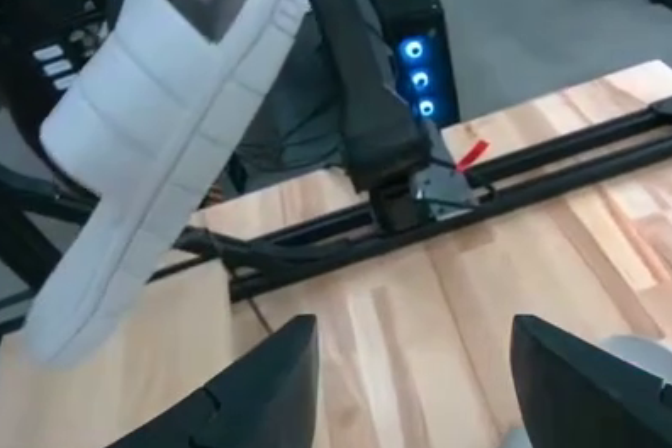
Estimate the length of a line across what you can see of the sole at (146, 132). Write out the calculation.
Physical size ≈ 6.5 cm
Opposite edges: (71, 88), (217, 174)
Size in pixels = √((217 - 71)² + (174 - 88)²) = 169 px
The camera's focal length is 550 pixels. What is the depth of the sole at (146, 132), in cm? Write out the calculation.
Depth = focal length × physical size / size in pixels = 550 × 6.5 / 169 = 21.2 cm
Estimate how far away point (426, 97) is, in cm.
199.6
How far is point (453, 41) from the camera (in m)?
2.62
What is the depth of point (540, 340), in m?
0.09
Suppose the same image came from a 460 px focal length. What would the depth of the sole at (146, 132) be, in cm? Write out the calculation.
Depth = focal length × physical size / size in pixels = 460 × 6.5 / 169 = 17.7 cm
